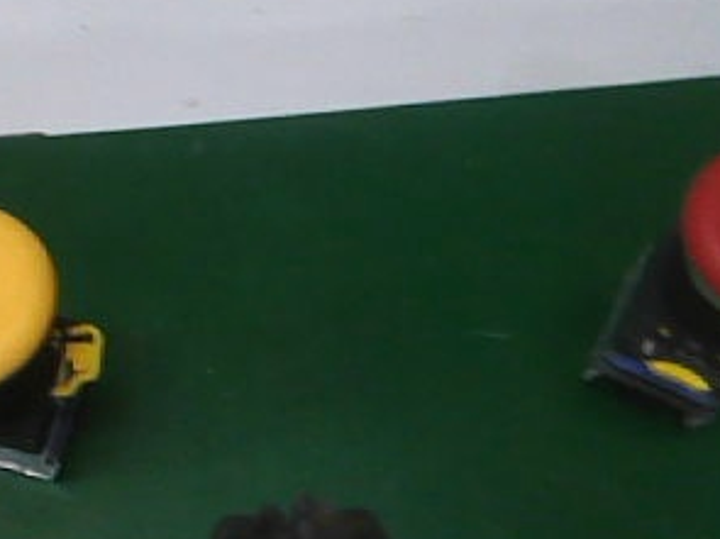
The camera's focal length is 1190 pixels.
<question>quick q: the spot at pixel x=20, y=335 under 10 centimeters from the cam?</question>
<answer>No.</answer>
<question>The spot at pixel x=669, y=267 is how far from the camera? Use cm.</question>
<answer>26.5 centimeters.</answer>
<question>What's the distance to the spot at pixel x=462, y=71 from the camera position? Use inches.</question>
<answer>16.1 inches.</answer>
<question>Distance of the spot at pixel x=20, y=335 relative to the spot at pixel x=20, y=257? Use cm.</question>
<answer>1.6 centimeters.</answer>
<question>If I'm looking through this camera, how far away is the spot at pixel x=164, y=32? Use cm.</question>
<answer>40.3 centimeters.</answer>
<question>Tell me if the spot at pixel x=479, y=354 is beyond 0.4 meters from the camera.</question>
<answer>No.</answer>
